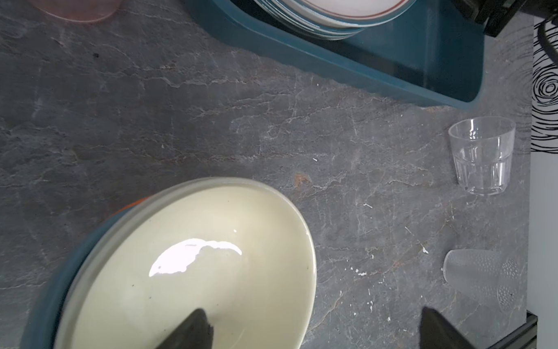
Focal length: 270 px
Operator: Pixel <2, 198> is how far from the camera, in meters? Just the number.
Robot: 0.178
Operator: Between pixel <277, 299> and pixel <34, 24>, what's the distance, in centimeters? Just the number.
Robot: 21.2
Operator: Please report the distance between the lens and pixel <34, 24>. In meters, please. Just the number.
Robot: 0.181
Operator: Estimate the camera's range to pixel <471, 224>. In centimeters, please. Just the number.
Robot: 43.1
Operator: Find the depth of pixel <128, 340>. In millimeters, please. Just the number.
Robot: 154
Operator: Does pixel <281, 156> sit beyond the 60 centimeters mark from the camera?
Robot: Nope.
